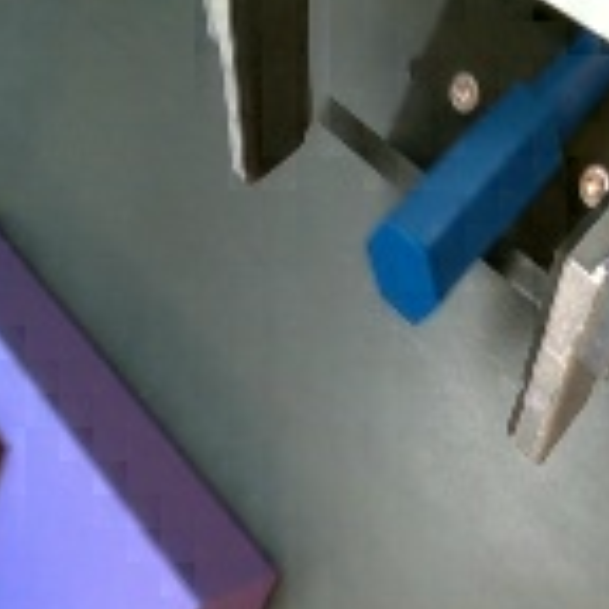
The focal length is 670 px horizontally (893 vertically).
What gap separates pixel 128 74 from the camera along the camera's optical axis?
1.061ft

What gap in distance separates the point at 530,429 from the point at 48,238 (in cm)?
27.9

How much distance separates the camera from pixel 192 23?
1.006 feet

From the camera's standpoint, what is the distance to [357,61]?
0.263 metres

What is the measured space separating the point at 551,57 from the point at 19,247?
266mm

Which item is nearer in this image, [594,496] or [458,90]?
[594,496]

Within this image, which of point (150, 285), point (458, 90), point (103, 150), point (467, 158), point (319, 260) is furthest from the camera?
point (103, 150)

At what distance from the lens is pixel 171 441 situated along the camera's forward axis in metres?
0.292

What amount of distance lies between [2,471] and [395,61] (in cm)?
19.4

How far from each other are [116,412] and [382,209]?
0.126 meters

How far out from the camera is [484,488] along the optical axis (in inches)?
8.76

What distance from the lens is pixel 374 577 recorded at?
0.239 metres

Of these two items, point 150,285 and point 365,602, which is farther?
point 150,285

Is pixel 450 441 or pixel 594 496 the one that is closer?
pixel 594 496

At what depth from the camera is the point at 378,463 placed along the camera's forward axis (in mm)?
243

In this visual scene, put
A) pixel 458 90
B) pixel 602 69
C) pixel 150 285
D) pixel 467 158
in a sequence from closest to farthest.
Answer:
pixel 467 158
pixel 602 69
pixel 458 90
pixel 150 285

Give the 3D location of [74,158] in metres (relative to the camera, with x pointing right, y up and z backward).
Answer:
(-0.111, 0.052, -0.337)

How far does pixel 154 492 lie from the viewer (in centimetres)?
25.0

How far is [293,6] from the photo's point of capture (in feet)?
0.410

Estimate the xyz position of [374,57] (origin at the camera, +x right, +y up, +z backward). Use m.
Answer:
(0.027, 0.070, -0.259)

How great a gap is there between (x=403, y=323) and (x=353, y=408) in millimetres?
31

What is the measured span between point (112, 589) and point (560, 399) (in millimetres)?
173

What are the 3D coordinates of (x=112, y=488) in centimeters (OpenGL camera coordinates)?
(-6.8, -4.9, -23.6)
